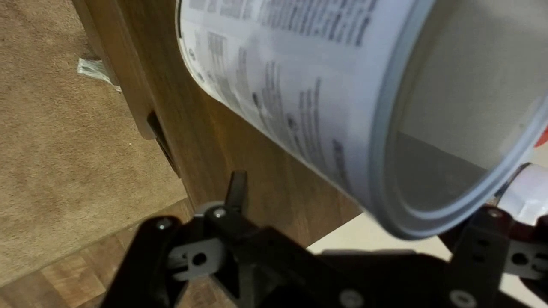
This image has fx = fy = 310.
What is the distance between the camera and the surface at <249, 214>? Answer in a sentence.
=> The distance from the camera to the surface at <249, 214> comes out to 0.258m.
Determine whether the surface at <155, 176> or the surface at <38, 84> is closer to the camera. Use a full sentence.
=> Of the surface at <38, 84> and the surface at <155, 176>, the one nearer the lens is the surface at <38, 84>.
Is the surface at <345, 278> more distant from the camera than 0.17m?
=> No.
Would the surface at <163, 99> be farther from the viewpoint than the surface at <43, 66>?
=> No.
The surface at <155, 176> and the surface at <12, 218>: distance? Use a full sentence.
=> As the crow flies, the surface at <155, 176> to the surface at <12, 218> is 0.537m.
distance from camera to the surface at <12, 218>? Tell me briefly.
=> Measured from the camera, the surface at <12, 218> is 1.205m away.
